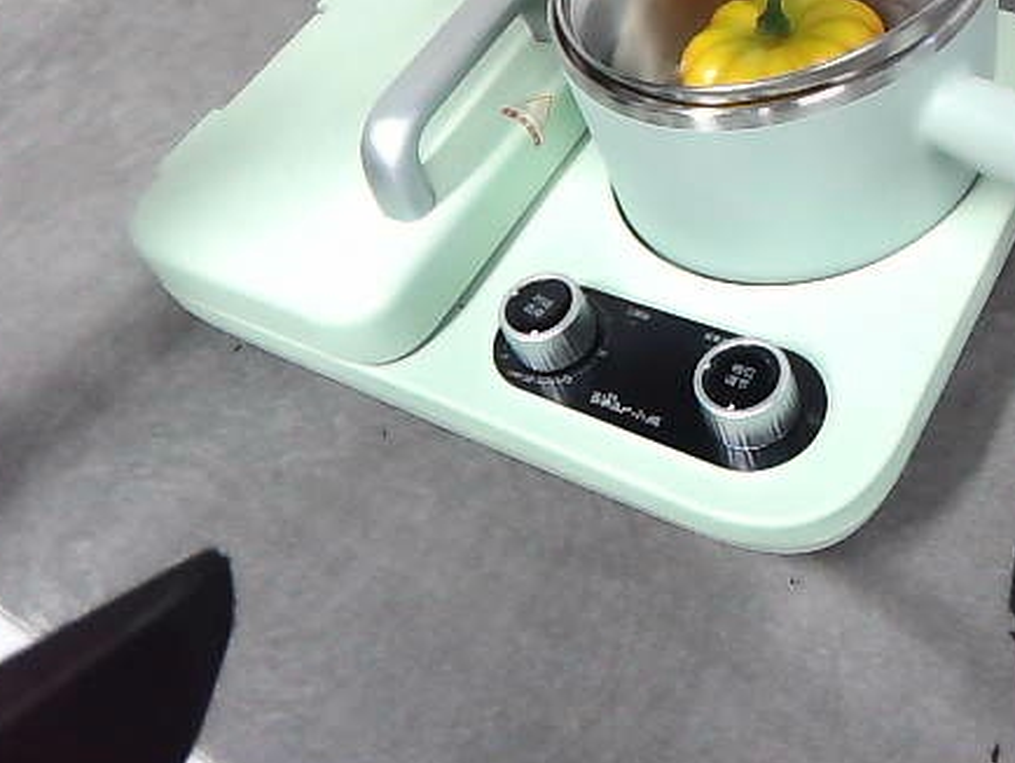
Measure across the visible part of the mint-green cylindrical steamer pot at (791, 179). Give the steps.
Actual span ~ 14.2 cm
Edges: (646, 241), (994, 22)
Span in pixels = sqrt((994 - 646)**2 + (241 - 22)**2) = 411 px
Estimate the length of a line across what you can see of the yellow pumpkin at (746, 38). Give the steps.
Actual span ~ 7.1 cm
Edges: (682, 57), (866, 5)
Span in pixels = sqrt((866 - 682)**2 + (57 - 5)**2) = 191 px
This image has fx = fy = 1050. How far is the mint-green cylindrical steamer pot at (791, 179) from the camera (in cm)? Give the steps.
Distance = focal length * actual span / span in pixels = 1050 * 14.2 / 411 = 36.3 cm
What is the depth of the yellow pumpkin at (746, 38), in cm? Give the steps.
Distance = focal length * actual span / span in pixels = 1050 * 7.1 / 191 = 39.0 cm
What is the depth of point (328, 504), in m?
0.46
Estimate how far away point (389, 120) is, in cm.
40.2
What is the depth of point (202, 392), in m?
0.52
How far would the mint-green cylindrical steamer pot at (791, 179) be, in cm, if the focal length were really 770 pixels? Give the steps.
Distance = focal length * actual span / span in pixels = 770 * 14.2 / 411 = 26.6 cm
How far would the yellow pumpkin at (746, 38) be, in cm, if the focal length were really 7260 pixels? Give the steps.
Distance = focal length * actual span / span in pixels = 7260 * 7.1 / 191 = 269.9 cm
